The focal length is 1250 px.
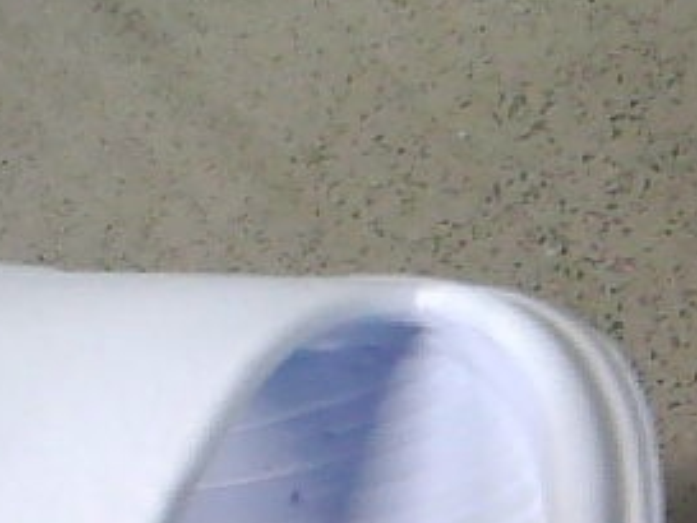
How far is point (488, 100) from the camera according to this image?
16.16 inches

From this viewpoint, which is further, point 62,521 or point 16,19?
point 16,19

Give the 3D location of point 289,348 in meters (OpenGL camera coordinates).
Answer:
(-0.007, -0.011, -0.160)

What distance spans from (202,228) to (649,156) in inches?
6.91

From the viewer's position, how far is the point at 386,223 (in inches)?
15.84

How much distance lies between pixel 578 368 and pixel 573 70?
10.92 inches

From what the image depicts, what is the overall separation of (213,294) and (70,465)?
1.59 inches

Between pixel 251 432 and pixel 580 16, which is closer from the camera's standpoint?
pixel 251 432

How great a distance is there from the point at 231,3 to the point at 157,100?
0.179 feet

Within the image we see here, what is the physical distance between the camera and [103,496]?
0.140 m

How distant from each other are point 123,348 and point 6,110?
482mm

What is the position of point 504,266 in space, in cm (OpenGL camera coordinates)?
(4.5, -0.1, -36.0)

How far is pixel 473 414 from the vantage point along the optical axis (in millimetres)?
153

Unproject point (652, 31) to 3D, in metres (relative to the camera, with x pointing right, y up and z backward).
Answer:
(0.094, 0.071, -0.385)

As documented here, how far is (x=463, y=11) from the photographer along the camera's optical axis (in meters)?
0.450

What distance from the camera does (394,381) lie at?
6.45 inches

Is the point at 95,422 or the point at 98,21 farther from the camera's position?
the point at 98,21

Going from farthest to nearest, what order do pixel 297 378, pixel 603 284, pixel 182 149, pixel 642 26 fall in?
pixel 182 149 → pixel 642 26 → pixel 603 284 → pixel 297 378

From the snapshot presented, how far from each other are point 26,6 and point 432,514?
1.877 ft

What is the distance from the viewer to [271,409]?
0.549 feet

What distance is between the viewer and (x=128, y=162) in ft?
1.703

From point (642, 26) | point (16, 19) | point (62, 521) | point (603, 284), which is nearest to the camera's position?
point (62, 521)

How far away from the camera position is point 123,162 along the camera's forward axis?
52.2 centimetres
